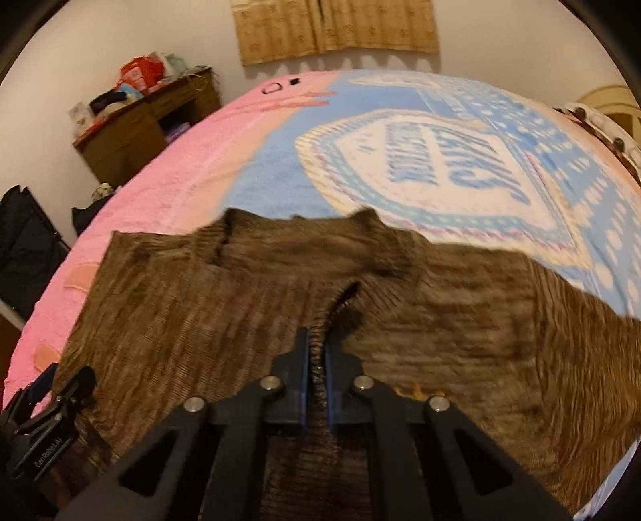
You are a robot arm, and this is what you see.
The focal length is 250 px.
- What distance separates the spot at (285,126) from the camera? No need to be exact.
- That's 33 centimeters.
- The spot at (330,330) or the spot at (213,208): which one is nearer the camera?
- The spot at (330,330) is closer.
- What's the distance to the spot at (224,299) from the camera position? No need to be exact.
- That's 14 centimeters.
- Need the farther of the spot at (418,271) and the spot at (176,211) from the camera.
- Farther: the spot at (176,211)
